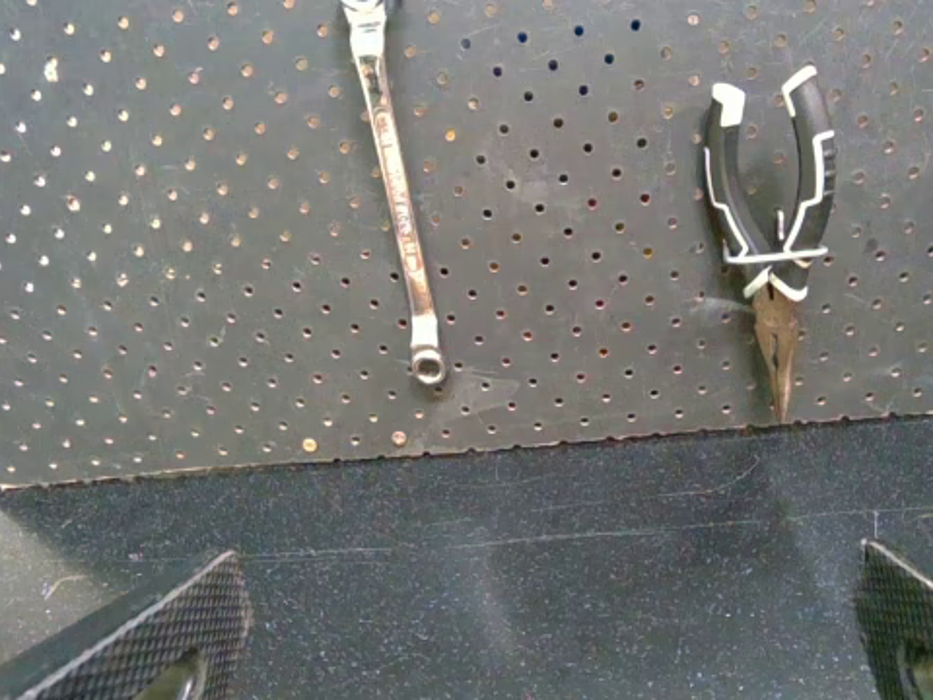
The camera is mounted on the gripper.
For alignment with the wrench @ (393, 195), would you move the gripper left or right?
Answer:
left
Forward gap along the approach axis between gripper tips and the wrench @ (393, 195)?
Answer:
about 22.5cm
